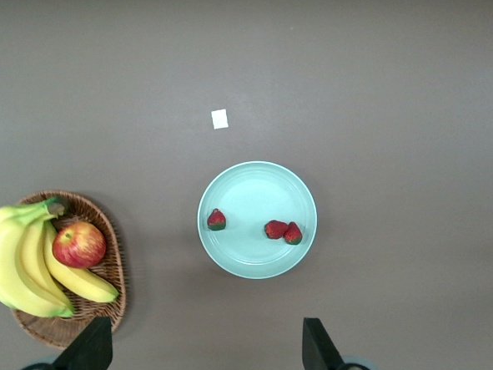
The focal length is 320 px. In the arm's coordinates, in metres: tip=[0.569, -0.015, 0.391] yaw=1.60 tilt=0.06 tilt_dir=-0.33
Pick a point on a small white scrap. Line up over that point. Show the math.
Small white scrap: pixel (219, 119)
Where the gripper would land: (227, 205)
Gap right in the image ≈ -0.011 m
Gap up in the image ≈ 0.142 m
Image right, in the arm's axes = (cos(yaw), sin(yaw)) = (cos(1.60), sin(1.60)) = (-0.029, 1.000)
Image up, in the arm's axes = (-sin(yaw), cos(yaw)) = (-1.000, -0.029)
Move = gap right × image right + gap up × image up = -0.011 × (-0.029, 1.000) + 0.142 × (-1.000, -0.029) = (-0.142, -0.015) m
Target = tip + move = (0.569, -0.015) + (-0.142, -0.015) = (0.427, -0.030) m
Length of the move = √((-0.142)² + (-0.015)²) = 0.143 m
Lined up to begin with (within 0.02 m)? 0.143 ≥ 0.02, so no
